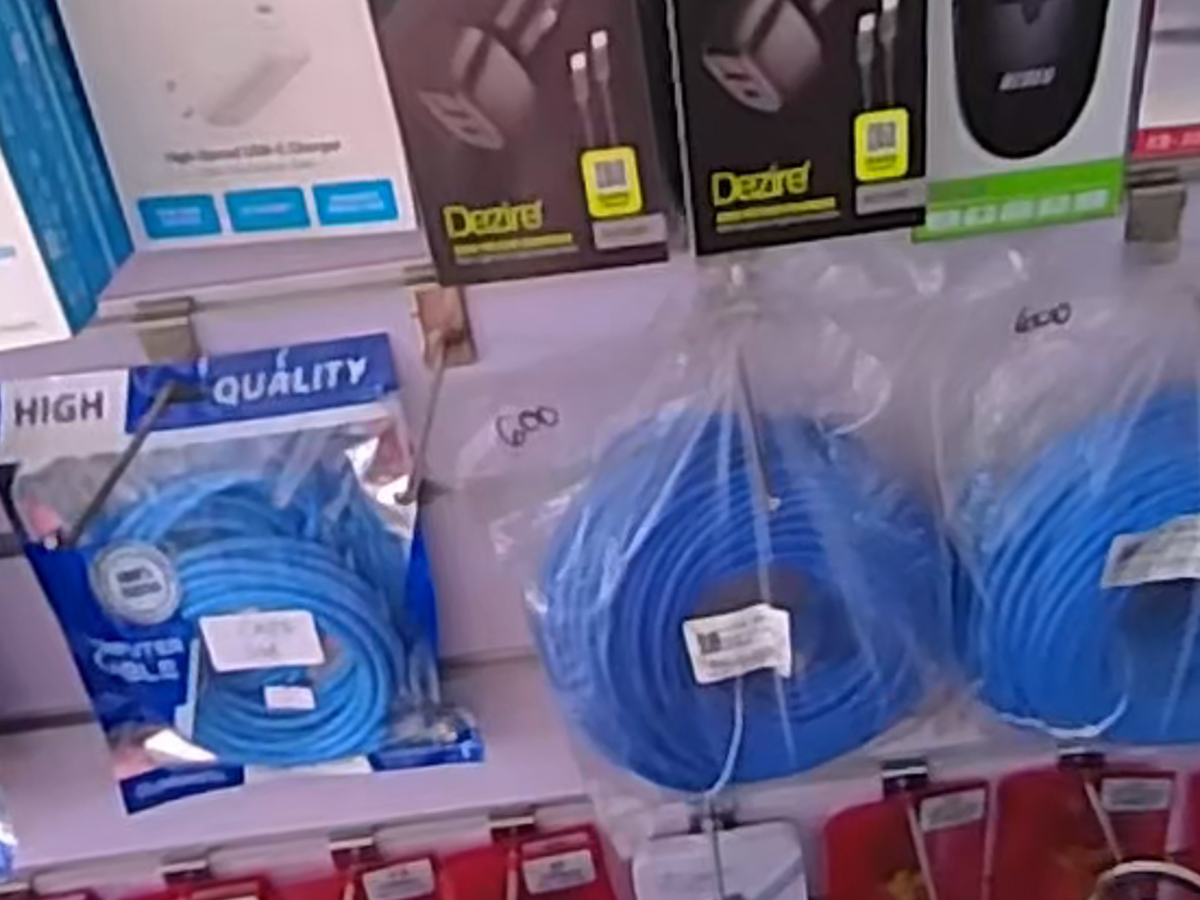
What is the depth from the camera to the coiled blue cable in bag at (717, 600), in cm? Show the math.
Opposite edges: (531, 600), (956, 600)
Real size parallel to the image plane ≈ 18.2 cm
Size in the image = 956 - 531 = 425 px
Focal length ≈ 1400 px
Depth = focal length · real size / size in the image = 1400 · 18.2 / 425 = 60.0 cm
